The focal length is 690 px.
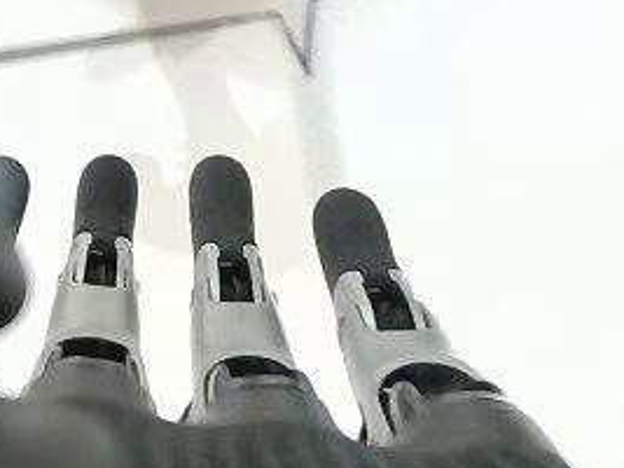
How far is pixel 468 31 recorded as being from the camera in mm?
565

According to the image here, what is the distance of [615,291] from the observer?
61.4 cm

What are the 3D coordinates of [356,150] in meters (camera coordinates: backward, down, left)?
(-0.597, -0.068, -0.034)

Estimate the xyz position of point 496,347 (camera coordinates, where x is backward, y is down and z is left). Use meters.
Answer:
(-0.635, 0.087, -0.138)

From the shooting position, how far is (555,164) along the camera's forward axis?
589 millimetres

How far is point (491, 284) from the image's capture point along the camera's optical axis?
2.042 feet

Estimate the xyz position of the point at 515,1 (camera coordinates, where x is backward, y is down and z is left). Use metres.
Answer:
(-0.555, -0.169, -0.141)

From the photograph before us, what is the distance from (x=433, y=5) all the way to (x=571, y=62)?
0.10 m

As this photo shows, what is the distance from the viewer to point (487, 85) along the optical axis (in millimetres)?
575

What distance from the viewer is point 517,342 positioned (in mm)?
635

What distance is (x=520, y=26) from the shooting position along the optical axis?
22.04 inches

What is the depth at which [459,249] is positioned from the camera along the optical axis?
61.6 cm

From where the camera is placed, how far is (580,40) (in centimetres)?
55.8
